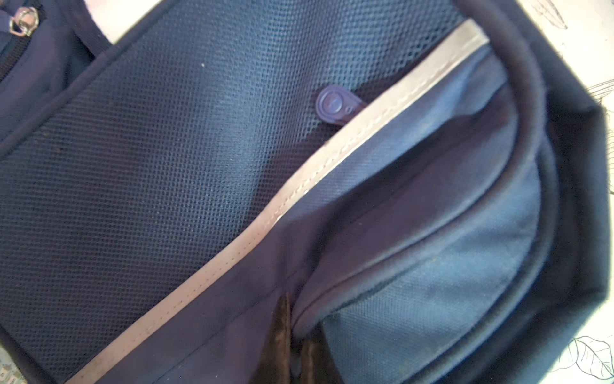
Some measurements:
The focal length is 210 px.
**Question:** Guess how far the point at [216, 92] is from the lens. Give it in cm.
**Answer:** 8.3 centimetres.

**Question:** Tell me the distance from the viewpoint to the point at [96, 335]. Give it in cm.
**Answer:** 10.0 centimetres.

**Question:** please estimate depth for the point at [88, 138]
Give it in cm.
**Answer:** 8.8 centimetres.

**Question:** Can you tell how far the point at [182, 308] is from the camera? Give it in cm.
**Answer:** 9.8 centimetres.

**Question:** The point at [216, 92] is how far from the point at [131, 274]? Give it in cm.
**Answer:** 8.5 centimetres.

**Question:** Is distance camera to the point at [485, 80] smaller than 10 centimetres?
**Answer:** Yes.

